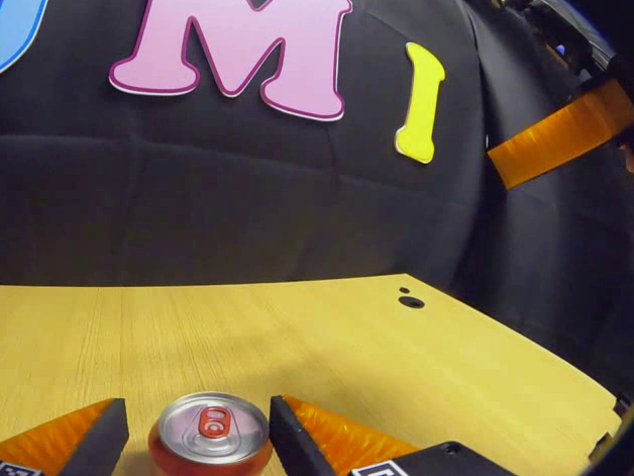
Quick one: depth of the wooden desk at 261,339, in cm? 40.2
Is pixel 323,329 located more distant from the camera compared to the red pop can at 209,457? (yes/no) yes
Checking: how far is pixel 145,30 from my camera right now, in cm? 29.7
Would you say pixel 391,250 or pixel 233,342 is farther from the camera? pixel 391,250
Quick check: how far is pixel 233,342 from the red pop can at 209,457, in cm? 29.0
